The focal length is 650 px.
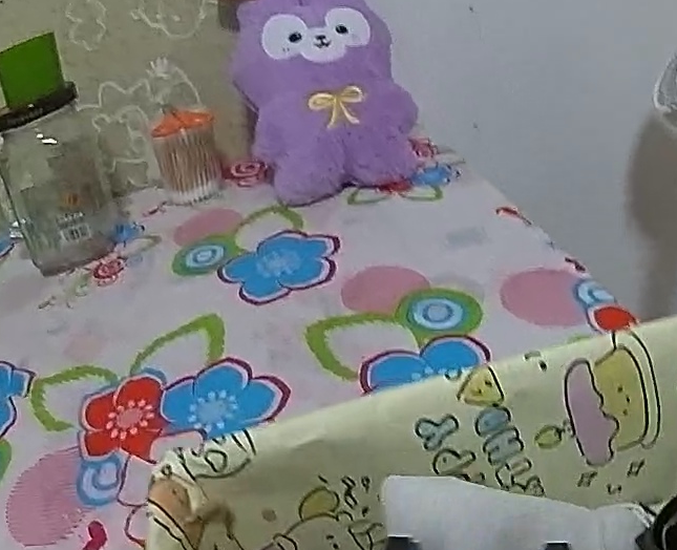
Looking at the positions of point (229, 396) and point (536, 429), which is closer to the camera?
point (536, 429)

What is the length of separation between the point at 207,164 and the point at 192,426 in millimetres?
307

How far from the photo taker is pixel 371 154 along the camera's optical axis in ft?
1.689

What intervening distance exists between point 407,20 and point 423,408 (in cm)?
54.5

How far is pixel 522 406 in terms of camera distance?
16.9 cm

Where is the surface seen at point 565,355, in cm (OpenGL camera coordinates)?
(6.2, -2.1, -16.8)

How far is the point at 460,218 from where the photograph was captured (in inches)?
18.22

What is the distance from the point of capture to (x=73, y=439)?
1.067 ft

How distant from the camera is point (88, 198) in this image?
19.21 inches

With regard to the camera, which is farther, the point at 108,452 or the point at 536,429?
the point at 108,452

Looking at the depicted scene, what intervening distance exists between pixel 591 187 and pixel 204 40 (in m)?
0.489

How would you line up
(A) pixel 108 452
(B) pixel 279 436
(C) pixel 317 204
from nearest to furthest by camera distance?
(B) pixel 279 436 < (A) pixel 108 452 < (C) pixel 317 204

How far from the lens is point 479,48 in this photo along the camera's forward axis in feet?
2.127

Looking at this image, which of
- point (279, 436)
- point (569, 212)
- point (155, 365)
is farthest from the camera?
point (569, 212)

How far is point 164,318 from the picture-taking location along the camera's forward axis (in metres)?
0.411

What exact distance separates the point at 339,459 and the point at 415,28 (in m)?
0.556

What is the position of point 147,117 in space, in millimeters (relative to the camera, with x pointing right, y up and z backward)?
(-191, 158, -607)

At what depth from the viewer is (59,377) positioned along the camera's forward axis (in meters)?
0.377

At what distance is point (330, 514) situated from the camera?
171mm

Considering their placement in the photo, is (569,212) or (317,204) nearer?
(317,204)

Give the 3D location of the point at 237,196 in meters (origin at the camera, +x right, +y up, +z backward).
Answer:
(-0.089, 0.069, -0.560)

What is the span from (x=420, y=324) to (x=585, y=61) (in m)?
0.481

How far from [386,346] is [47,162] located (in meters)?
0.310
